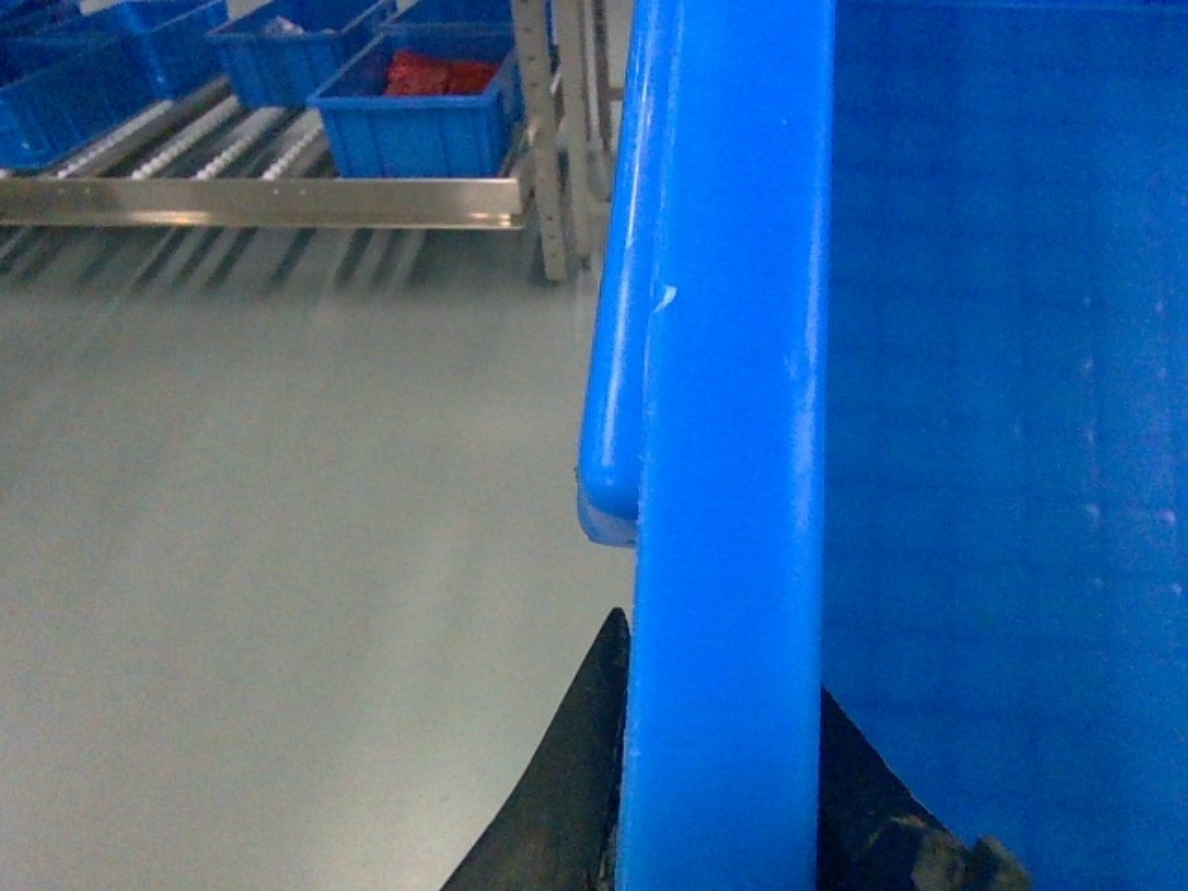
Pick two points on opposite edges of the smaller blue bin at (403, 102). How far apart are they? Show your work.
Real size ≈ 37.3 cm
Edge pixels: (310, 102), (516, 102)
Size in pixels = 516 − 310 = 206 px
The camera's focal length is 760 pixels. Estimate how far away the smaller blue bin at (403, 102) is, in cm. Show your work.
Depth = focal length × real size / size in pixels = 760 × 37.3 / 206 = 137.6 cm
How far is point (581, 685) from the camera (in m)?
0.084
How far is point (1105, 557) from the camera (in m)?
0.215
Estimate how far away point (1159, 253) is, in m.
0.236
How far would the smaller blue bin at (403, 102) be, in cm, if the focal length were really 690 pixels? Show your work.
Depth = focal length × real size / size in pixels = 690 × 37.3 / 206 = 124.9 cm
